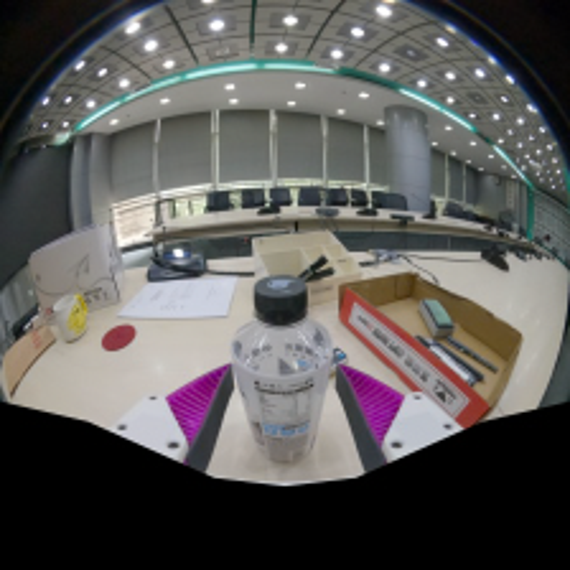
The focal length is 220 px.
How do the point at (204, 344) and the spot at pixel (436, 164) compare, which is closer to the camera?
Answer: the point at (204, 344)
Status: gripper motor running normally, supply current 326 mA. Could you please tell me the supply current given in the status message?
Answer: 326 mA
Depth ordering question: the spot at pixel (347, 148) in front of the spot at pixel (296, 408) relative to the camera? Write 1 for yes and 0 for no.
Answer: 0
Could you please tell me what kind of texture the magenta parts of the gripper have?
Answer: Ridged, with parallel lines
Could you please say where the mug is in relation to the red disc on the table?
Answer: The mug is to the left of the red disc.
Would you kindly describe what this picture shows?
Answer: A gripper with magenta fingers is positioned around a clear bottle with a black cap on a pale table in a large meeting room, with boxes, papers and a mug nearby.
